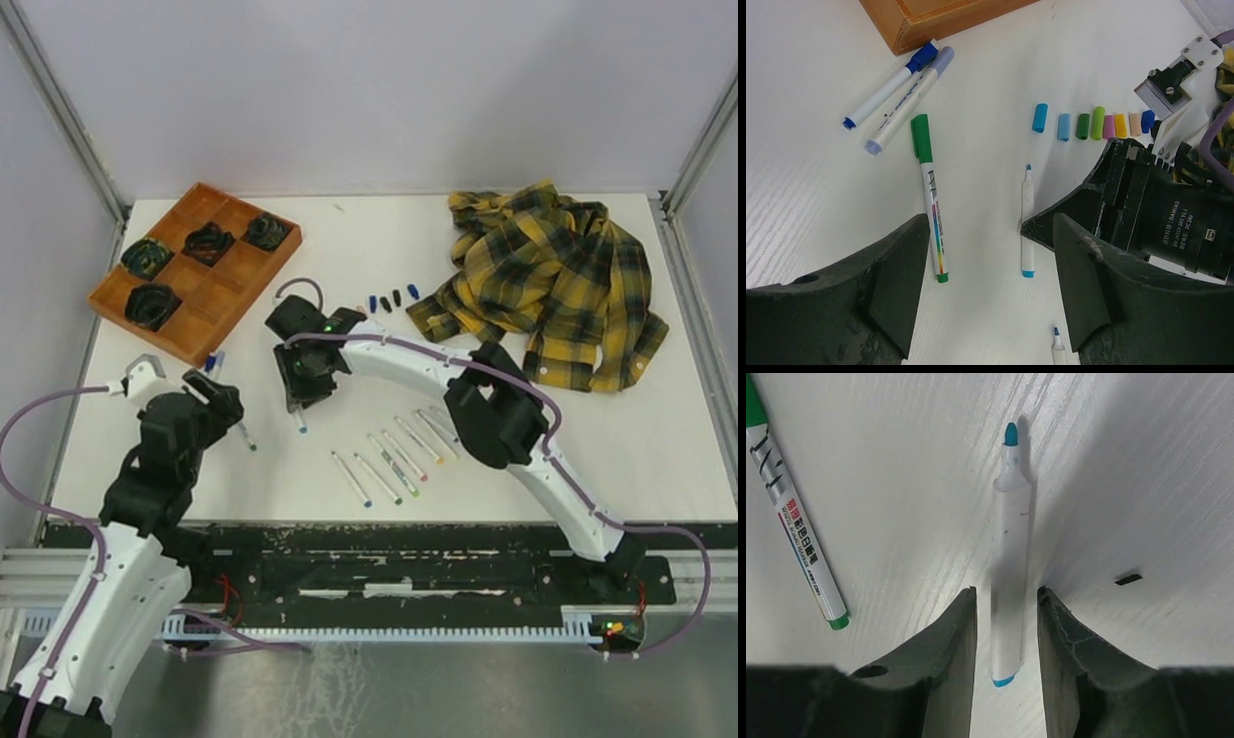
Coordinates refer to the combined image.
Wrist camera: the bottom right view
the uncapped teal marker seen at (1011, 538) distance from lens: 5 in
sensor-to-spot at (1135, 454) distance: 4 in
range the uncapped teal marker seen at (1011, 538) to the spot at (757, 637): 8 in
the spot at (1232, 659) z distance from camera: 5 in
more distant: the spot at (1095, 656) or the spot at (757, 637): The spot at (757, 637)
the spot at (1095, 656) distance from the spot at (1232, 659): 3 in
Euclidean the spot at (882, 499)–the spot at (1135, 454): 4 in
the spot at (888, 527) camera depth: 6 in
